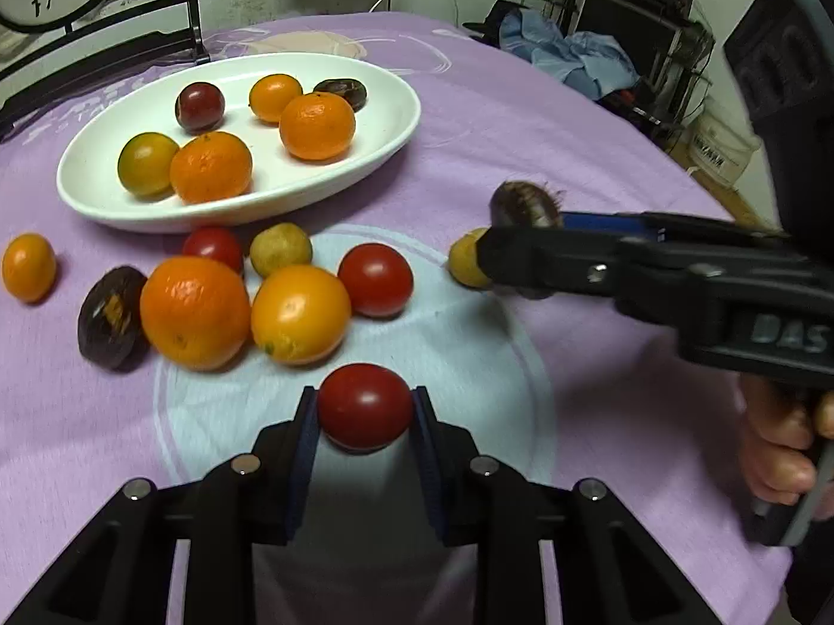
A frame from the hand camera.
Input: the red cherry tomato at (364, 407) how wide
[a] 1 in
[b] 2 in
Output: a
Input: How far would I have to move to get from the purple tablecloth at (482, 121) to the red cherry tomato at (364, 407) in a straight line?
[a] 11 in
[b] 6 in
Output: a
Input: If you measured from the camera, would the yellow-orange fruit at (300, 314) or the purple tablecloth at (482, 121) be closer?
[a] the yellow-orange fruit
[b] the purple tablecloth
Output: a
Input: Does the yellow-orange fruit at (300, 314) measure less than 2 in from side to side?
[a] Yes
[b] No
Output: a
